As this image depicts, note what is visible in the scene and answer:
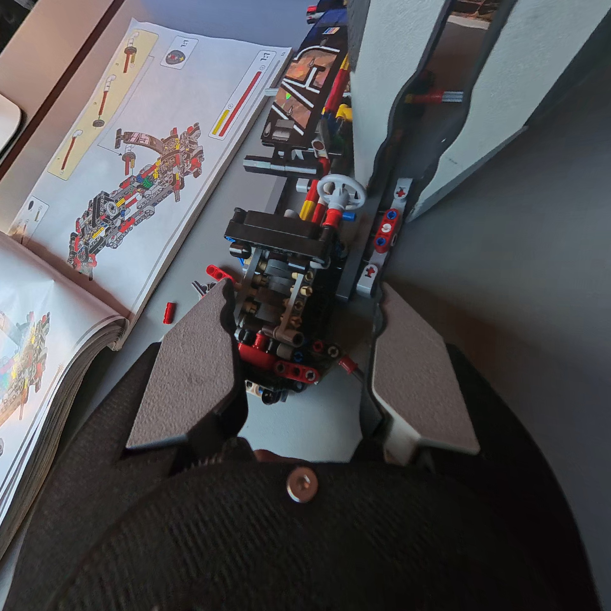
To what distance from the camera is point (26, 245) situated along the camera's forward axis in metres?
0.235

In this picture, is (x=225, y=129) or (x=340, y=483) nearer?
(x=340, y=483)

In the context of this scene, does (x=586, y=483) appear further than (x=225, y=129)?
No

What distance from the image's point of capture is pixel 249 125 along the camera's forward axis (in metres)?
0.202

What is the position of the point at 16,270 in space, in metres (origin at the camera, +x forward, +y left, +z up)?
(0.199, 0.224, 0.027)

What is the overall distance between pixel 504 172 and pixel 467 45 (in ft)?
0.320

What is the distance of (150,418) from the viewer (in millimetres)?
65

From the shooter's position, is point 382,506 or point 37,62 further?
point 37,62

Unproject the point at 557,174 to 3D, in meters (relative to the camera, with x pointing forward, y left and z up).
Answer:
(0.140, -0.137, 0.071)

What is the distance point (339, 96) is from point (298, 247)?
0.078 metres

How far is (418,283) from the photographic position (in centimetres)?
14.7

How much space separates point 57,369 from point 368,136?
231 millimetres

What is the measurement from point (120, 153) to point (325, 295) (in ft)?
0.776

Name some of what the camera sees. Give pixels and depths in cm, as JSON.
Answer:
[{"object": "grey desk", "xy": [495, 297], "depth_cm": 13.5}, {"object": "open booklet", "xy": [149, 149], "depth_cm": 22.3}, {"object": "brick model", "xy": [284, 284], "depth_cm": 13.0}, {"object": "red pin", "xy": [169, 312], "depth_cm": 18.2}]

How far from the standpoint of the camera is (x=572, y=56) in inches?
3.16

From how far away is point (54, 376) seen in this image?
0.166 m

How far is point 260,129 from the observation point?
0.660 ft

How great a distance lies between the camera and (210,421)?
65 millimetres
